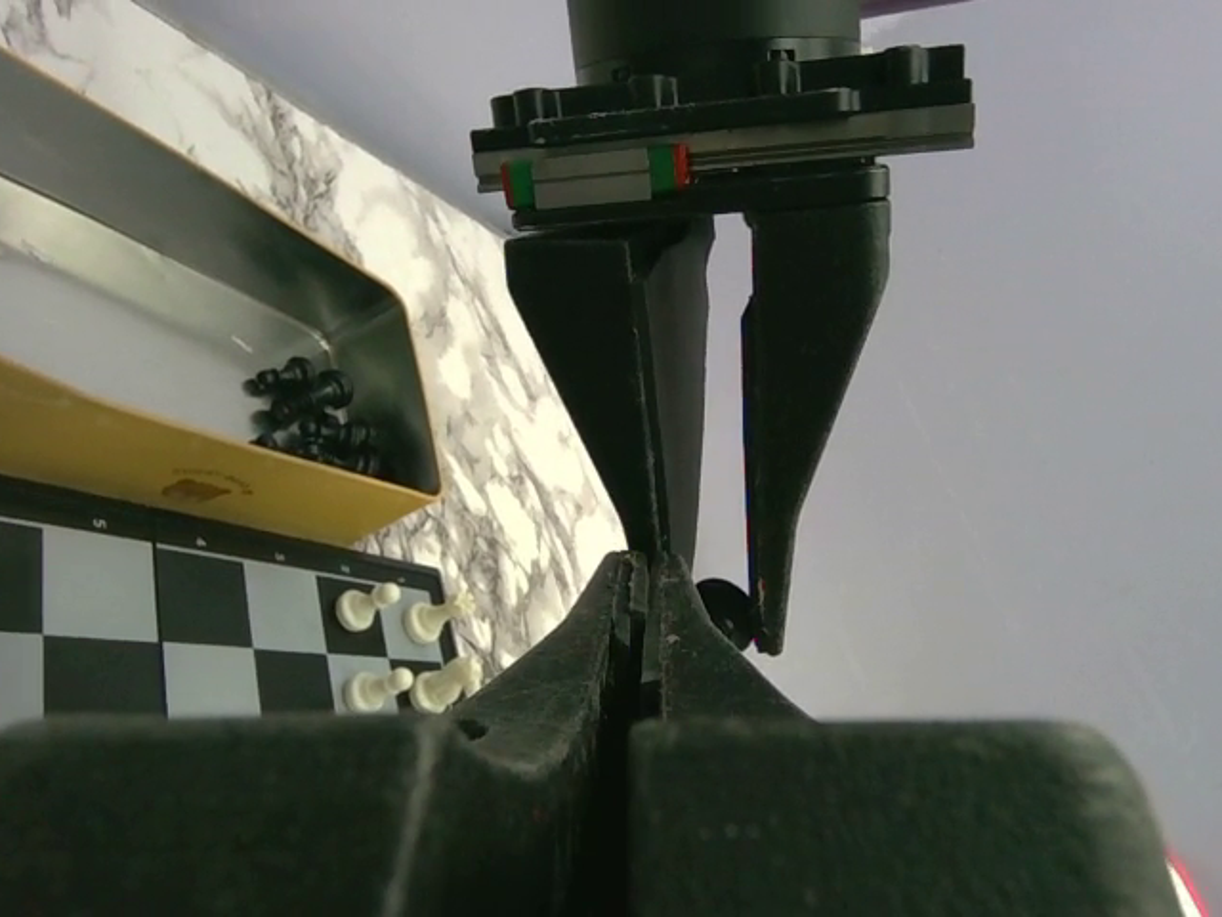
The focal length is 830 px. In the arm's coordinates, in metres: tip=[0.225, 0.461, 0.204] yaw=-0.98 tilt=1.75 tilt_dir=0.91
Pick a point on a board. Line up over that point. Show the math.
Board: at (63, 602)
Going straight down, the gripper lands at: (649, 568)
Error right in the image ≈ -0.040 m
Error up in the image ≈ 0.056 m, after correcting for the viewing angle (in raw pixels, the point is below the landing spot)
Image right, in the arm's axes = (cos(yaw), sin(yaw)) = (cos(-0.98), sin(-0.98)) = (0.557, -0.830)
Image up, in the arm's axes = (-sin(yaw), cos(yaw)) = (0.830, 0.557)
Move = error right × image right + error up × image up = -0.040 × (0.557, -0.830) + 0.056 × (0.830, 0.557) = (0.024, 0.064) m
Target = tip + move = (0.225, 0.461) + (0.024, 0.064) = (0.249, 0.525) m
Length of the move = √(0.024² + 0.064²) = 0.068 m
Already lined up (within 0.02 m)? 0.068 ≥ 0.02, so no
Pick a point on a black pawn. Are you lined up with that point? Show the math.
Black pawn: at (283, 381)
Going straight down, the gripper lands at: (649, 568)
Error right in the image ≈ -0.041 m
Error up in the image ≈ 0.207 m
Image right, in the arm's axes = (cos(yaw), sin(yaw)) = (cos(-0.98), sin(-0.98)) = (0.557, -0.830)
Image up, in the arm's axes = (-sin(yaw), cos(yaw)) = (0.830, 0.557)
Move = error right × image right + error up × image up = -0.041 × (0.557, -0.830) + 0.207 × (0.830, 0.557) = (0.149, 0.149) m
Target = tip + move = (0.225, 0.461) + (0.149, 0.149) = (0.374, 0.610) m
Length of the move = √(0.149² + 0.149²) = 0.211 m
Lined up (within 0.02 m)? 0.211 ≥ 0.02, so no
